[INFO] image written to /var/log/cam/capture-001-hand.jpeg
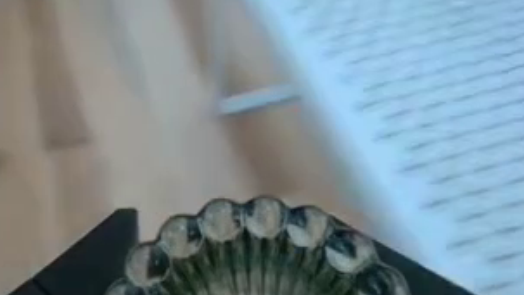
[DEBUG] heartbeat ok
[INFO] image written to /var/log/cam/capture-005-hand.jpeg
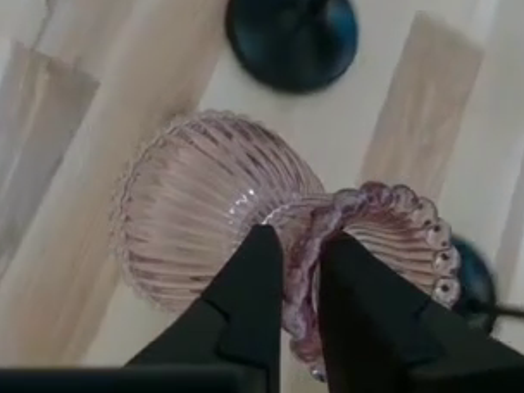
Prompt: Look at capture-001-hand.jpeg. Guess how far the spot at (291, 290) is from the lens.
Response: Approx. 0.076 meters.

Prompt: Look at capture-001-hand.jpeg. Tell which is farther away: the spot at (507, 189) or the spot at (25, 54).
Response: The spot at (25, 54).

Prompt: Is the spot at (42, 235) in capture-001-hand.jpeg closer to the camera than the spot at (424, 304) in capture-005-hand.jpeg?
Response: No.

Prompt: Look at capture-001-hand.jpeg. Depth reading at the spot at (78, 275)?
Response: Approx. 0.073 meters.

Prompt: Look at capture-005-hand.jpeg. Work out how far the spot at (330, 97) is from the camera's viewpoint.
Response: Approx. 0.287 meters.

